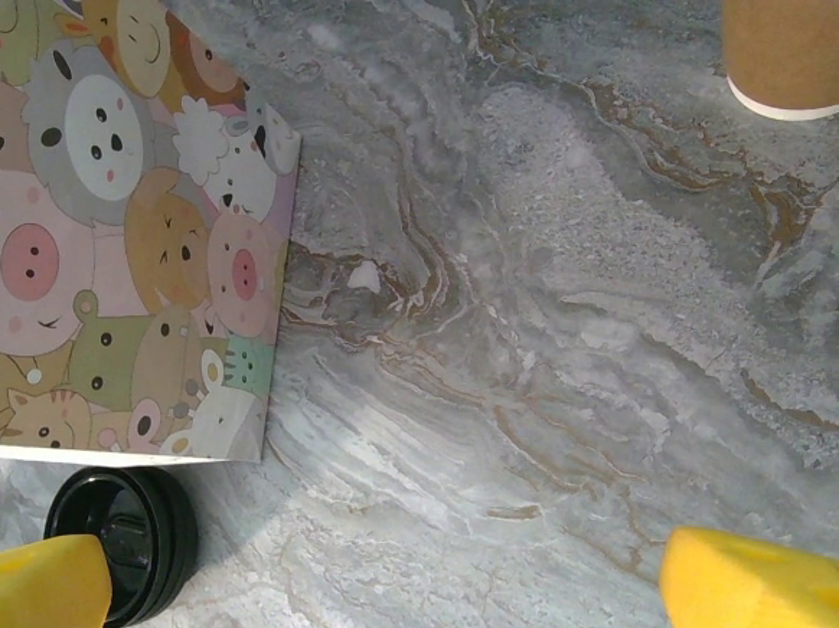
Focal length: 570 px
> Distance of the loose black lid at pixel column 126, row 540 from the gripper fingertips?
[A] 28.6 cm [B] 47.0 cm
[A] 28.6 cm
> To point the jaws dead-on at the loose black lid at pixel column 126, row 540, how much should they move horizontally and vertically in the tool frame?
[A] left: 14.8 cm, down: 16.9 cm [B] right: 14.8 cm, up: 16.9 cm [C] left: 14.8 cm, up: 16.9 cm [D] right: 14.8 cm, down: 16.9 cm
[A] left: 14.8 cm, down: 16.9 cm
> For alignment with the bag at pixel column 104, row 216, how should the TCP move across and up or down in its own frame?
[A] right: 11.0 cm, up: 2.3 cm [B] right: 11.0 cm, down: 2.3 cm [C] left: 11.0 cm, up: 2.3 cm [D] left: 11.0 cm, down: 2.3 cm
[C] left: 11.0 cm, up: 2.3 cm
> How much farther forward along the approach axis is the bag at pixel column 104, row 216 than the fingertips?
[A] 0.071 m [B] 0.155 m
[B] 0.155 m
